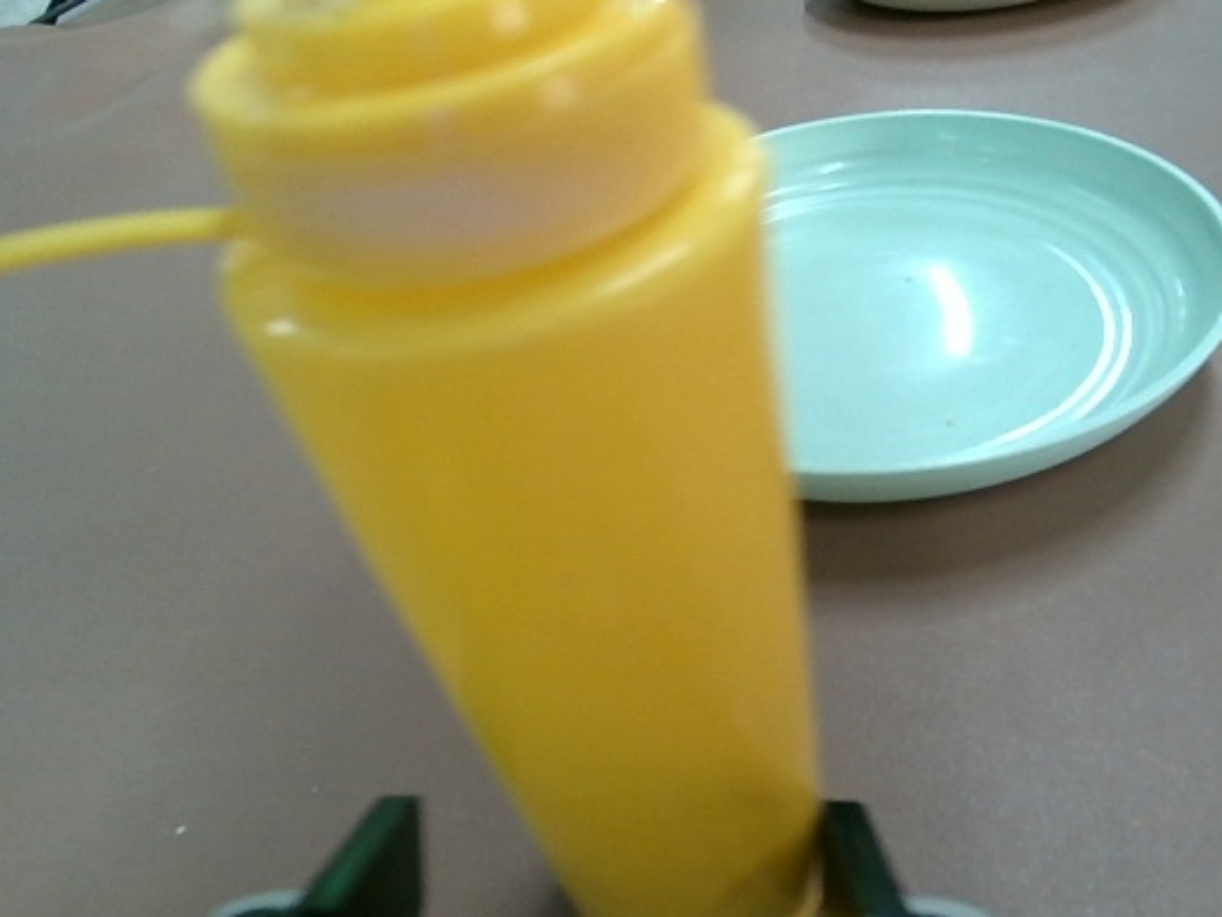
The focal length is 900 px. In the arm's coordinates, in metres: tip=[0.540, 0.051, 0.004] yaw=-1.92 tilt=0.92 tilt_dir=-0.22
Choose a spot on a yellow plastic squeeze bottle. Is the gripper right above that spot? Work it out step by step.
Yellow plastic squeeze bottle: pixel (496, 281)
Spot straight below the gripper: (624, 837)
Gap right in the image: about 0.016 m (measured parallel to the ground, though from here the point appears left of the landing spot)
Gap up in the image: about -0.006 m (measured parallel to the ground, though from here the point appears above the landing spot)
Image right, in the arm's axes = (cos(yaw), sin(yaw)) = (cos(-1.92), sin(-1.92)) = (-0.342, -0.940)
Image up, in the arm's axes = (-sin(yaw), cos(yaw)) = (0.940, -0.342)
Move = gap right * image right + gap up * image up = 0.016 * (-0.342, -0.940) + (-0.006) * (0.940, -0.342) = (-0.011, -0.013) m
New position = tip + move = (0.540, 0.051) + (-0.011, -0.013) = (0.529, 0.038) m
Length of the move = sqrt((-0.011)^2 + (-0.013)^2) = 0.017 m
Lined up (within 0.02 m)? 0.017 < 0.02, so yes
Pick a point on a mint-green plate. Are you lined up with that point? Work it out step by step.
Mint-green plate: pixel (1005, 285)
Spot straight below the gripper: (624, 837)
Gap right in the image: about 0.115 m
Gap up in the image: about 0.173 m
Image right, in the arm's axes = (cos(yaw), sin(yaw)) = (cos(-1.92), sin(-1.92)) = (-0.342, -0.940)
Image up, in the arm's axes = (-sin(yaw), cos(yaw)) = (0.940, -0.342)
Move = gap right * image right + gap up * image up = 0.115 * (-0.342, -0.940) + 0.173 * (0.940, -0.342) = (0.123, -0.167) m
New position = tip + move = (0.540, 0.051) + (0.123, -0.167) = (0.663, -0.116) m
Length of the move = sqrt(0.123^2 + (-0.167)^2) = 0.207 m
Lined up (within 0.02 m)? 0.207 >= 0.02, so no
